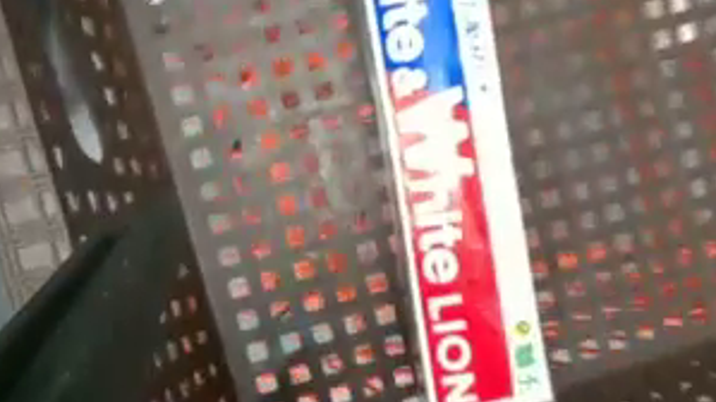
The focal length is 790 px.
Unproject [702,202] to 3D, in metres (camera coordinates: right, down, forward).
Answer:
(0.132, 0.000, 0.289)

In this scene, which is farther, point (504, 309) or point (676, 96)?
point (676, 96)

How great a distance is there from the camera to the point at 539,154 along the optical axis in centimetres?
28.5

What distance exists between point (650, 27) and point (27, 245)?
0.222 meters

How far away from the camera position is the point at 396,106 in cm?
21.9

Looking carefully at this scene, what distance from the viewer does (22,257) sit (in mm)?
182

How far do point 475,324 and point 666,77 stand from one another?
0.448ft

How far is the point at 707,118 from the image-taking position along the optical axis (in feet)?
0.951

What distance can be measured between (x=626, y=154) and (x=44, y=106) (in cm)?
19.8

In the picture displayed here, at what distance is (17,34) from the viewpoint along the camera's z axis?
0.621 feet

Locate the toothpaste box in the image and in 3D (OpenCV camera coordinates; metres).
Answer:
(439, 149), at (0.023, -0.014, 0.218)

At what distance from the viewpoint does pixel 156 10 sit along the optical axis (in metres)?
0.263

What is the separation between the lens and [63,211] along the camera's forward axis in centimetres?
18.3

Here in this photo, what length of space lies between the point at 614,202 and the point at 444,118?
0.338ft

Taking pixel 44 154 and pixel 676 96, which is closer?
pixel 44 154

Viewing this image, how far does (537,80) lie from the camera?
28.3 centimetres

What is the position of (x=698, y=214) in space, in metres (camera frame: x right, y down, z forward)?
(0.131, 0.005, 0.290)
